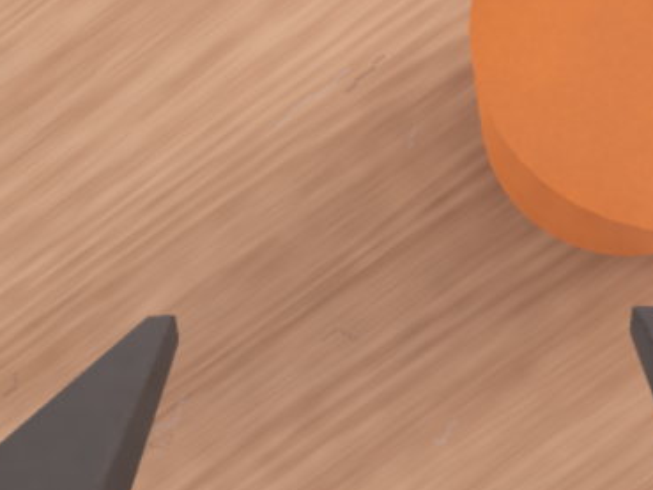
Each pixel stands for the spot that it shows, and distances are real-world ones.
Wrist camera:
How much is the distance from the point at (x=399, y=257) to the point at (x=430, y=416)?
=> 2.7 cm
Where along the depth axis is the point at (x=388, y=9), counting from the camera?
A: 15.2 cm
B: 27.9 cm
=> A
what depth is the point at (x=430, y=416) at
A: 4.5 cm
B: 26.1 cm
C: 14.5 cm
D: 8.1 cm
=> C
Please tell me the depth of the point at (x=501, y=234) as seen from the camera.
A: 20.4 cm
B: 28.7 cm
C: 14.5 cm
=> C
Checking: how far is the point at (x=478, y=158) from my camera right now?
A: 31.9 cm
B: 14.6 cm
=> B
